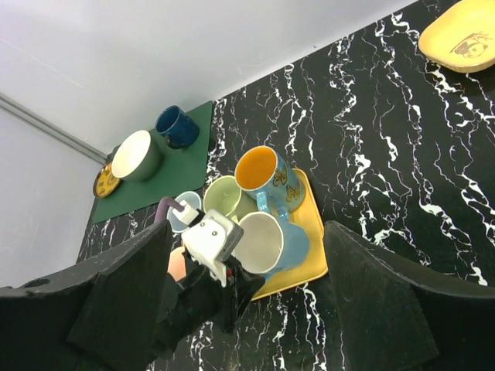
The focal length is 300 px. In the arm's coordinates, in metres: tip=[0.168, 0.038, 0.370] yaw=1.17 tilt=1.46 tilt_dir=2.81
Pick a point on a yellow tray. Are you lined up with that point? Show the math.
Yellow tray: at (298, 282)
Where the gripper would land if lowered vertically: (392, 324)
Error right in the image ≈ -0.128 m
Error up in the image ≈ 0.075 m
Image right, in the arm's axes = (cos(yaw), sin(yaw)) = (cos(1.17), sin(1.17)) = (0.390, 0.921)
Image up, in the arm's axes = (-sin(yaw), cos(yaw)) = (-0.921, 0.390)
Move = error right * image right + error up * image up = -0.128 * (0.390, 0.921) + 0.075 * (-0.921, 0.390) = (-0.119, -0.089) m
New position = tip + move = (0.168, 0.038) + (-0.119, -0.089) = (0.049, -0.051) m
Length of the move = sqrt((-0.119)^2 + (-0.089)^2) = 0.149 m
Lined up (within 0.02 m)? 0.149 >= 0.02, so no
